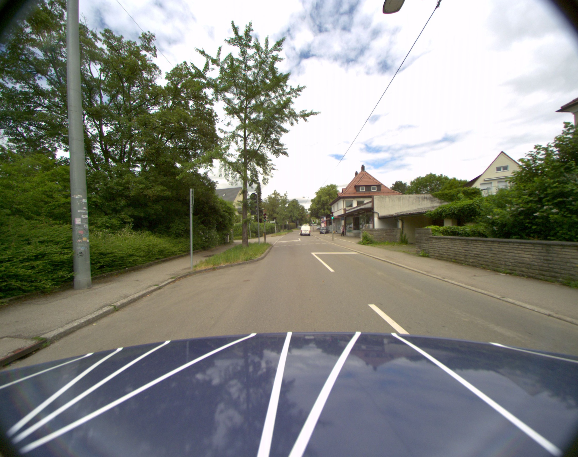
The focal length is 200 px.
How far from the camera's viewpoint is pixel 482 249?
21.2 ft

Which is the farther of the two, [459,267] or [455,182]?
[455,182]

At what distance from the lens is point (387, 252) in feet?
39.2

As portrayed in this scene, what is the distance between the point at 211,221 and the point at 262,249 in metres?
5.58

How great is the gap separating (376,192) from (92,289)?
122ft

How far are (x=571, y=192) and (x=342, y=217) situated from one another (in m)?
28.3

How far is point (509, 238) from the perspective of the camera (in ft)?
22.6

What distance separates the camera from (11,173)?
630 cm

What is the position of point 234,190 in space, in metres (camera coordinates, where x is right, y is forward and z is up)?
(-14.48, 52.58, 10.30)

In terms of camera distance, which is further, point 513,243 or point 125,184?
point 125,184

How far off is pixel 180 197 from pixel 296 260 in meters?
9.21

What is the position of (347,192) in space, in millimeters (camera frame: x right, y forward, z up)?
(10116, 35871, 6735)

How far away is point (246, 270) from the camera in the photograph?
8.41 metres

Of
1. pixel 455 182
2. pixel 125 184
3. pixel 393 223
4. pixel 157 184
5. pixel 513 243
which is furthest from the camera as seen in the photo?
pixel 455 182

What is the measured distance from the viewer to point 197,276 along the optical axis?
7595mm

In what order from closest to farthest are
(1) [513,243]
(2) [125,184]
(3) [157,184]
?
(1) [513,243] → (2) [125,184] → (3) [157,184]

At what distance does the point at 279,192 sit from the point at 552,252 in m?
57.7

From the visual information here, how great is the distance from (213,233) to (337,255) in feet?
32.4

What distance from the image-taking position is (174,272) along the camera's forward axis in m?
8.18

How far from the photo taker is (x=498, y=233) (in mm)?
6982

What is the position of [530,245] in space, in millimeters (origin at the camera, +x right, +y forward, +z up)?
(6381, 5379, -380)

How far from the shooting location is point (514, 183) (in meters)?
6.83

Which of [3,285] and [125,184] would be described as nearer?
[3,285]
